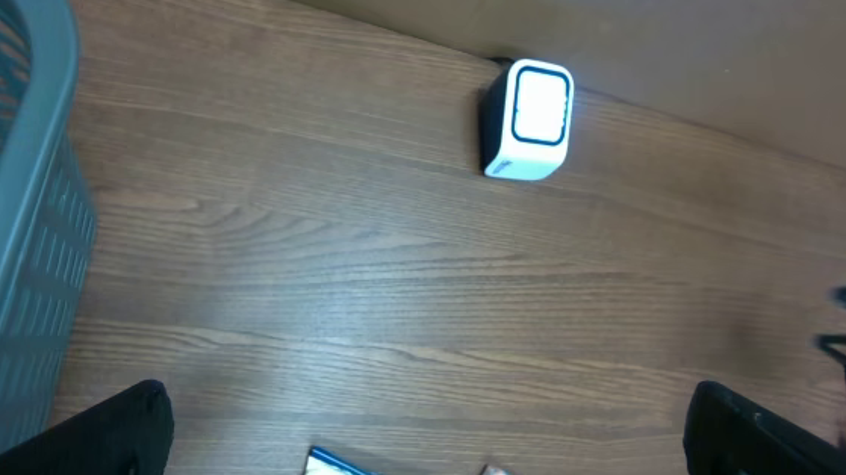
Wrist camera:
<question>What distance along the pointing axis separates the jaws from the basket near column 12, row 200 in millimeters? Digits only.</question>
<answer>115</answer>
<question>Is the basket near column 12, row 200 rightward of where the gripper currently is? (Y/N)</question>
<answer>N</answer>
